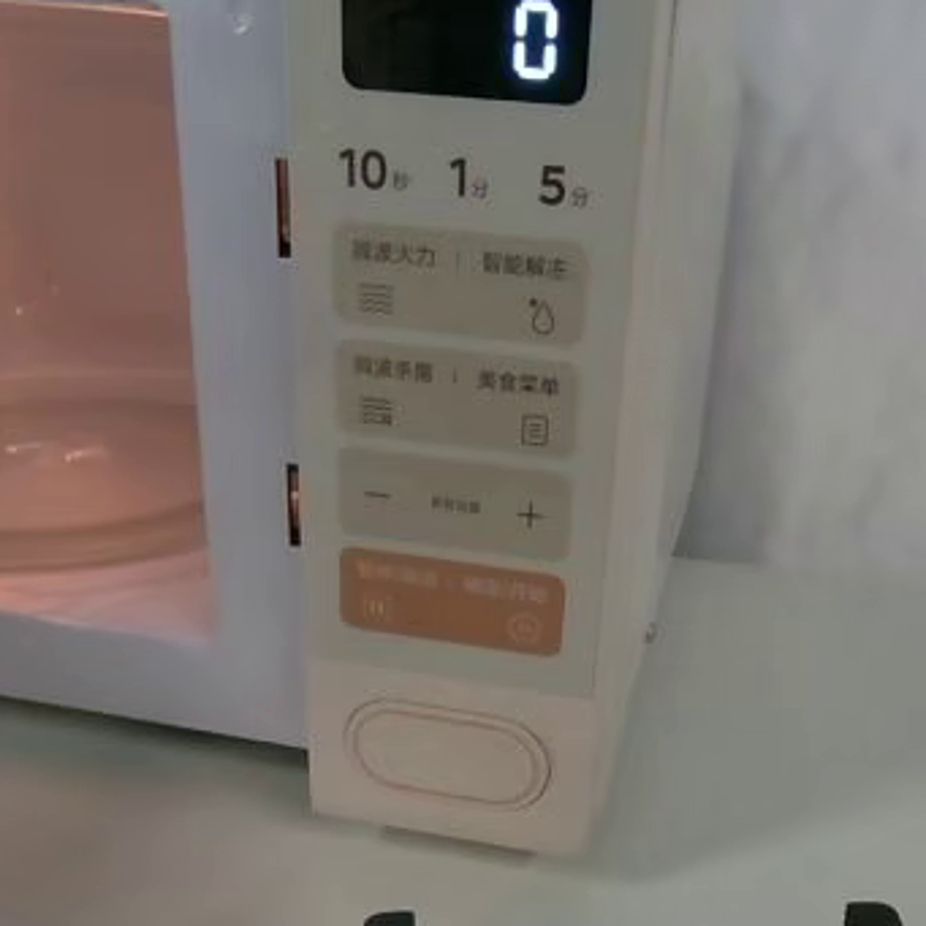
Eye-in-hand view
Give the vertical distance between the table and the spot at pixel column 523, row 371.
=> 150 mm
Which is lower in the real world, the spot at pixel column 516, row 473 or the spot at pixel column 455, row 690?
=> the spot at pixel column 455, row 690
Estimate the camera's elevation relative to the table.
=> 213 mm
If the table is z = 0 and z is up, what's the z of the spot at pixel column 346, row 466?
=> 121 mm
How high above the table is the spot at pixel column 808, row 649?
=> 0 mm
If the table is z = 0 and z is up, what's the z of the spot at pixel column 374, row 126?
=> 198 mm
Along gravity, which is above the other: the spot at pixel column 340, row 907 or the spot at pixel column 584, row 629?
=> the spot at pixel column 584, row 629
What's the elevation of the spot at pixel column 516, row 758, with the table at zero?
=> 45 mm
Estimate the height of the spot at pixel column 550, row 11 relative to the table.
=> 223 mm
